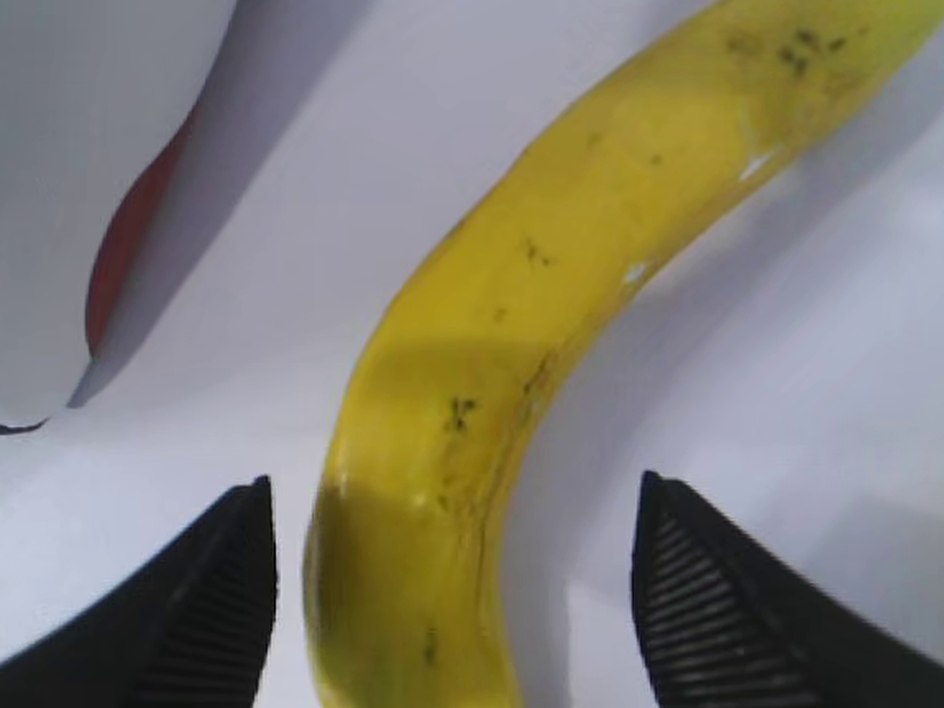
To aim straight at the banana, how far up or down in the gripper's own frame should the gripper travel in m? Round it. Leave out the unit. Positive means up.
0.06

Which way, and how far, should the hand shift sideways to be centered on the banana in m? Round it. Leave out the unit. Count right as positive.
0.05

